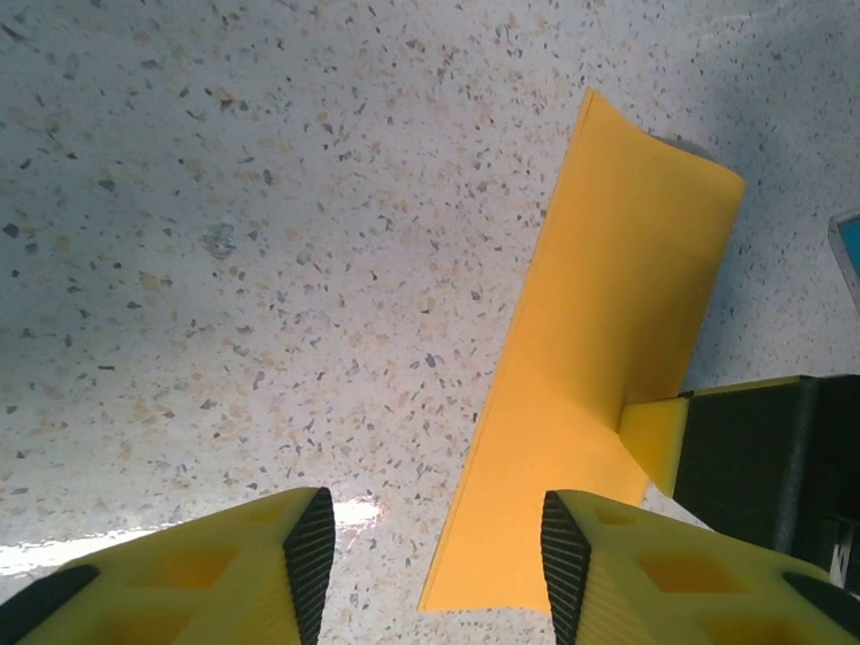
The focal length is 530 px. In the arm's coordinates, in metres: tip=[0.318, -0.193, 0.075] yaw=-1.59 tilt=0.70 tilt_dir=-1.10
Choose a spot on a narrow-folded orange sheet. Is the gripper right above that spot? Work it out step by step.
Narrow-folded orange sheet: pixel (620, 281)
Spot straight below the gripper: (300, 414)
Offset right in the picture ≈ 0.134 m
Offset up in the picture ≈ 0.030 m
Picture right, in the arm's axes = (cos(yaw), sin(yaw)) = (cos(-1.59), sin(-1.59)) = (-0.019, -1.000)
Picture up, in the arm's axes = (-sin(yaw), cos(yaw)) = (1.000, -0.019)
Move = offset right × picture right + offset up × picture up = 0.134 × (-0.019, -1.000) + 0.030 × (1.000, -0.019) = (0.027, -0.135) m
New position = tip + move = (0.318, -0.193) + (0.027, -0.135) = (0.345, -0.328) m
Distance to move = √(0.027² + (-0.135)²) = 0.138 m
Lined up (within 0.02 m)? 0.138 ≥ 0.02, so no
